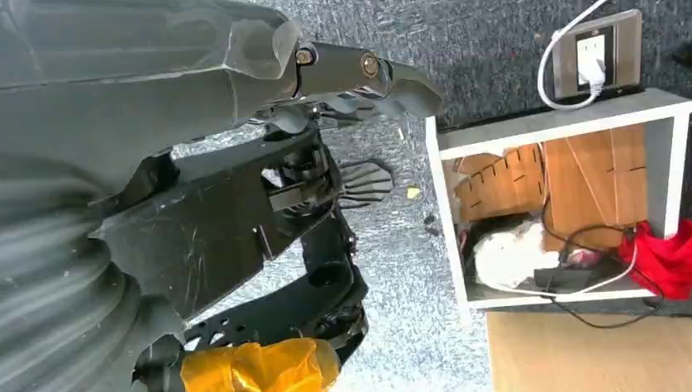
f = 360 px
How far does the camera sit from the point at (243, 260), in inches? About 11.9 inches
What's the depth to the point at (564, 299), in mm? About 754 millimeters
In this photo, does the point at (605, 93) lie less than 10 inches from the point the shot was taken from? No
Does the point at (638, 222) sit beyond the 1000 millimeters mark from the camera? No
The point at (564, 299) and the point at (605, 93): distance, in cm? About 43.0 centimeters
